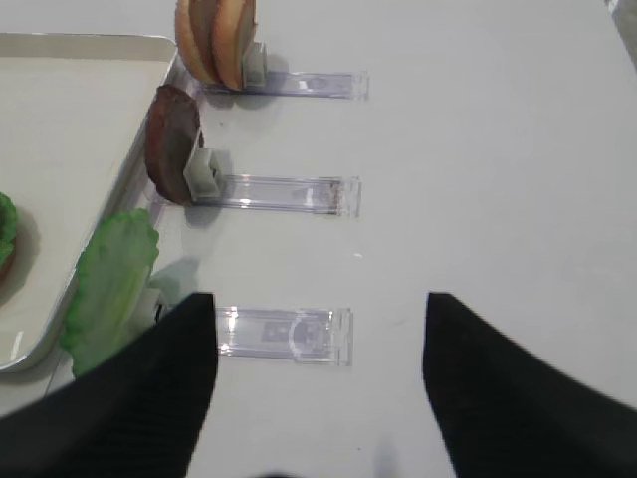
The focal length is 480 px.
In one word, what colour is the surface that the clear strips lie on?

White

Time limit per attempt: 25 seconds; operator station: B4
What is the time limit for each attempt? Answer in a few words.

25 seconds

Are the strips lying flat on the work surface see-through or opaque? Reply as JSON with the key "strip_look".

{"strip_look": "see-through"}

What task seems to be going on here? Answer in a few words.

Assembling a toy burger

how far behind the lettuce at pixel column 111, row 284, depth-wise, is the spot at pixel column 275, row 122 in cm? Answer in JSON.

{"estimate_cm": 18.8}

Estimate how far from the lens the tray at pixel column 60, row 179 is. Use cm. Answer in JSON.

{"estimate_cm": 43.4}

